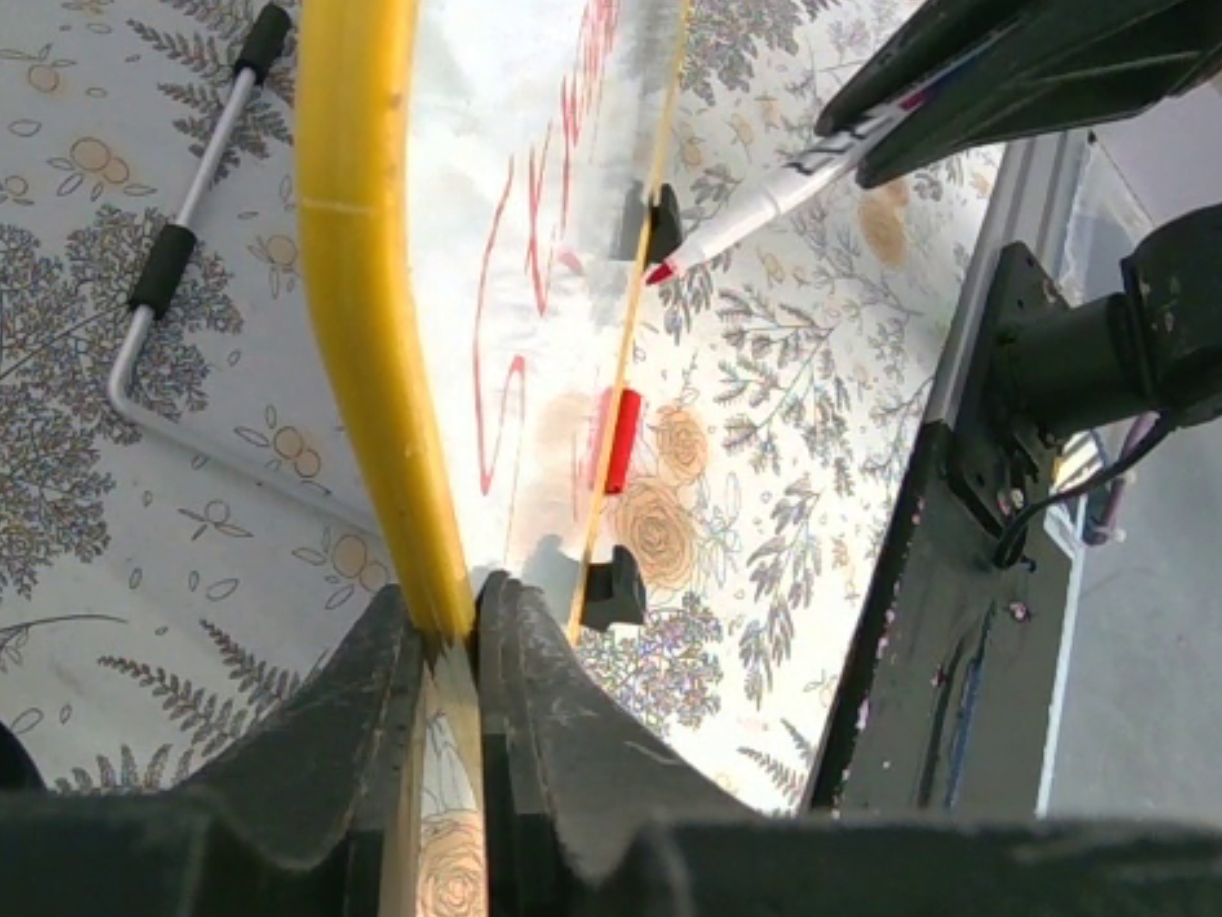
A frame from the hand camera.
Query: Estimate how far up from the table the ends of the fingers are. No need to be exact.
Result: 15cm
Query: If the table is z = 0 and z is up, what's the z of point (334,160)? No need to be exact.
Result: 21cm
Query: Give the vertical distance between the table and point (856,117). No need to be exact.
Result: 15cm
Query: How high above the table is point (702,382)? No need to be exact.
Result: 0cm
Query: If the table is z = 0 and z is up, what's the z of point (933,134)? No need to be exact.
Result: 16cm
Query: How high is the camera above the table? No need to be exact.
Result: 27cm
